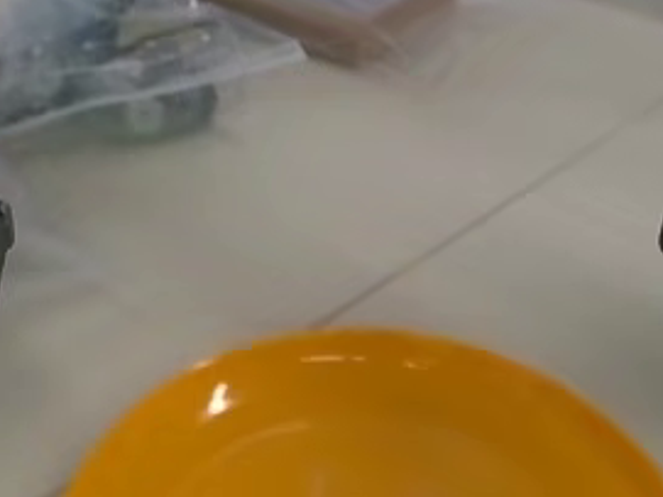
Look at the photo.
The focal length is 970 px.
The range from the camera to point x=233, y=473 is 0.34 m.
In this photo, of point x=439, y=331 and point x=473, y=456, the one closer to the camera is point x=473, y=456.
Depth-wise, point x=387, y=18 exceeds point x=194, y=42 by 0.13 m.
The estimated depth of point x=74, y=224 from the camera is 0.47 m.
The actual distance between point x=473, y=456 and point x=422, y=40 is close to 0.37 m.
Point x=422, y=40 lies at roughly 0.66 m from the camera.
